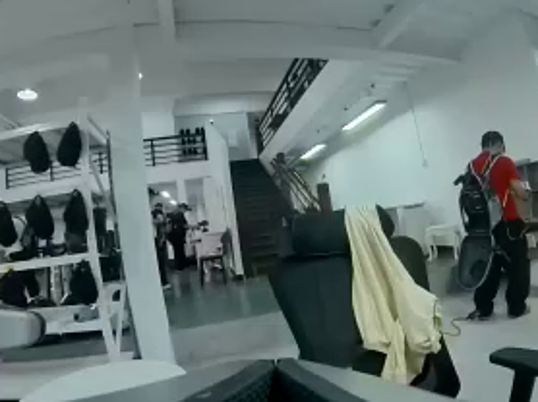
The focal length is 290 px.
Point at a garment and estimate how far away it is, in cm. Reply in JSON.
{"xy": [395, 292], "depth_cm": 82.5}
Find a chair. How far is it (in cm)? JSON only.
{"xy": [312, 288], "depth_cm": 88.0}
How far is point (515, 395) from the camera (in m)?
0.54
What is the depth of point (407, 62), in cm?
335.7
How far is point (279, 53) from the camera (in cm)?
253.1
